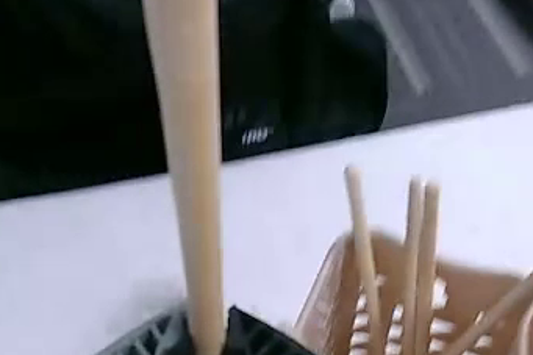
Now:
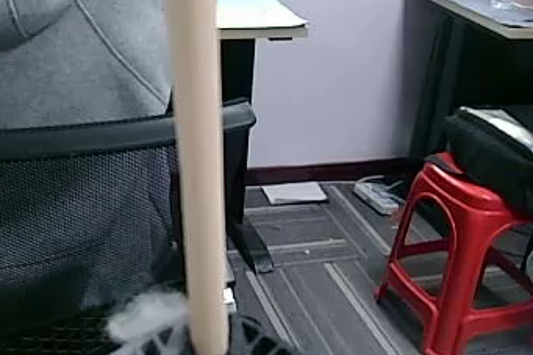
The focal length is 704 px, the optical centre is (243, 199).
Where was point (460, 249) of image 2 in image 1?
out of view
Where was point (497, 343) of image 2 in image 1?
out of view
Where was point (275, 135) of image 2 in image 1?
out of view
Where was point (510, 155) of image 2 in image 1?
out of view
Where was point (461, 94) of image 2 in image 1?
out of view
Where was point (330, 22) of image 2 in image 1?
out of view
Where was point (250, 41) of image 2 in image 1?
out of view
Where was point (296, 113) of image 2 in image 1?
out of view
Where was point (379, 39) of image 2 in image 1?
out of view
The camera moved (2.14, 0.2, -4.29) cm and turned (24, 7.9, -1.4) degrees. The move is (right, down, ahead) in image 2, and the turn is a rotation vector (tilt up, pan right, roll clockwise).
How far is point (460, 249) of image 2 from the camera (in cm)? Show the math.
In image 1: out of view, so can't triangulate
Depth by eye ≈ 170.0 cm
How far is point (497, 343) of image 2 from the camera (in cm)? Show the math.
In image 1: out of view, so can't triangulate
Depth by eye ≈ 180.3 cm
